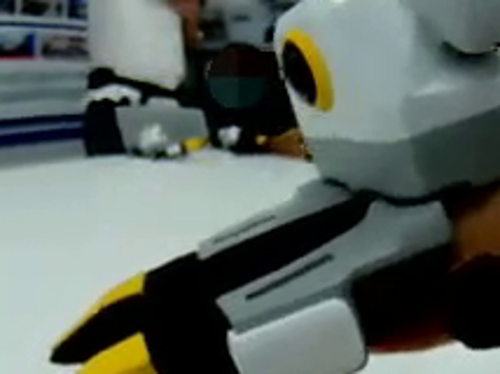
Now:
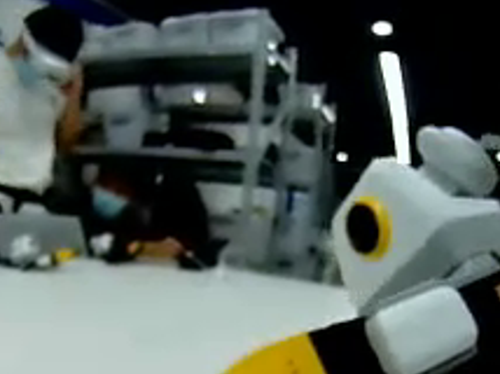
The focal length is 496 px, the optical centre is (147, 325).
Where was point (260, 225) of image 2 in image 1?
hidden
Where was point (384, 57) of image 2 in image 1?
out of view
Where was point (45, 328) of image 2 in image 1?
[179, 208]
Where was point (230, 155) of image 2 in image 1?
hidden
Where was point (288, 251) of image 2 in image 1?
hidden
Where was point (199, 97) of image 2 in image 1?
out of view
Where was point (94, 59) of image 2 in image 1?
out of view
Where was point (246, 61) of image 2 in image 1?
out of view
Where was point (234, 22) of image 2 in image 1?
out of view
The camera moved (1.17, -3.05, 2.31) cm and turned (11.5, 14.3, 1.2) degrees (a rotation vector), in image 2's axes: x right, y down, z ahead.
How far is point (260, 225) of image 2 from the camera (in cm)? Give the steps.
In image 1: hidden, so can't triangulate
Depth ~ 256.4 cm
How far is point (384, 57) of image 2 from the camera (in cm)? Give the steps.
In image 1: out of view, so can't triangulate
Depth ~ 374.4 cm
